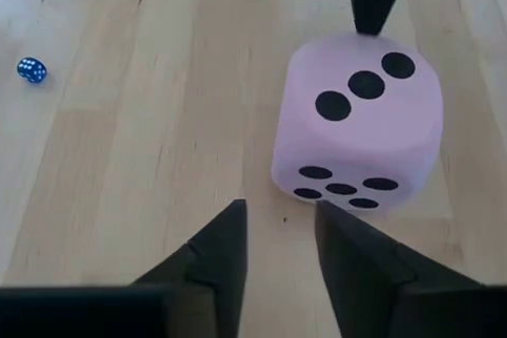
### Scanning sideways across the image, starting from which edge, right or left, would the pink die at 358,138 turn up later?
Left.

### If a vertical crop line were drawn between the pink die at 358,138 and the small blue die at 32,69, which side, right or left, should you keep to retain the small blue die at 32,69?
Left.

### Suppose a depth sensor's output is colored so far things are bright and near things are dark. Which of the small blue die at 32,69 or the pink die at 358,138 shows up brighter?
The small blue die.

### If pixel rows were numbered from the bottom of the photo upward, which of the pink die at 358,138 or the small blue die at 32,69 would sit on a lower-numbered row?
The pink die.

